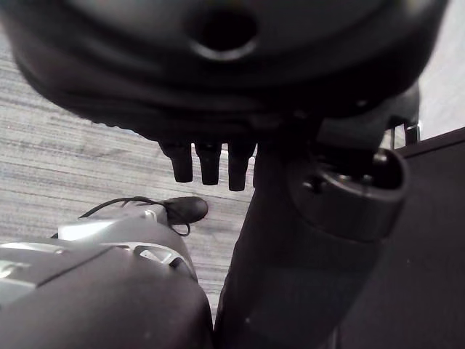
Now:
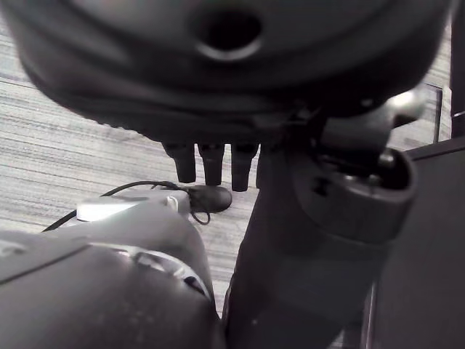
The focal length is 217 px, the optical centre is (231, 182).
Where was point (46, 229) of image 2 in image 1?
hidden
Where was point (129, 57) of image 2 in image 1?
on the gripper
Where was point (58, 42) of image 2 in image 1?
on the gripper
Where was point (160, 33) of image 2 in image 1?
on the gripper
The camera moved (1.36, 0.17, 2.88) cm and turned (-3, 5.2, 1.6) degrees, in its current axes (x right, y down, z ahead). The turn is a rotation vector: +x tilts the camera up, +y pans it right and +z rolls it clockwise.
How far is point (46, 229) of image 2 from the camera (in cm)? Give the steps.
Match in image 1: hidden, so can't triangulate
Depth ≈ 29.5 cm
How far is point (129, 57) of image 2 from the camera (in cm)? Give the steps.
Match in image 1: it moves with the camera, so can't triangulate
Depth ≈ 4.0 cm
